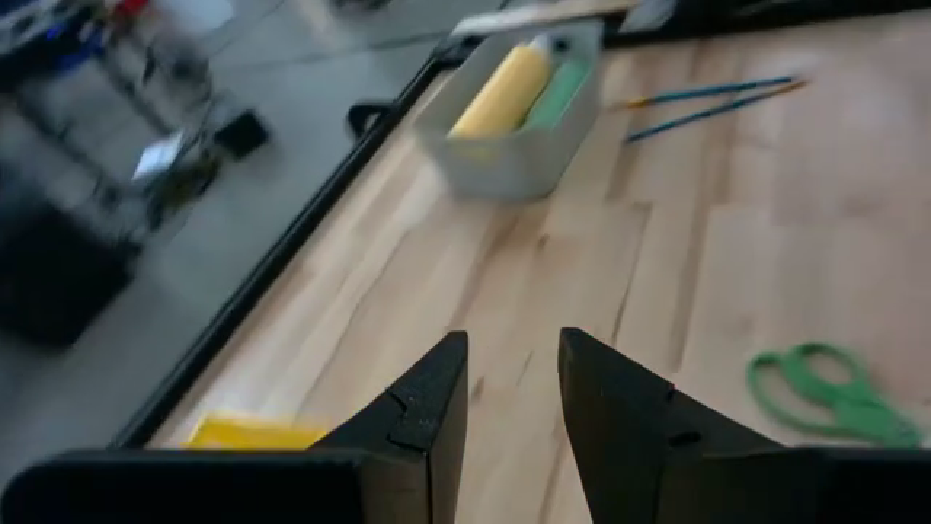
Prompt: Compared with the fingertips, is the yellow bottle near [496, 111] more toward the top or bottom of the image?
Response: top

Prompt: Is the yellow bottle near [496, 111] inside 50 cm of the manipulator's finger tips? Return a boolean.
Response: true

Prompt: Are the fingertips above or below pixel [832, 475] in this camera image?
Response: above

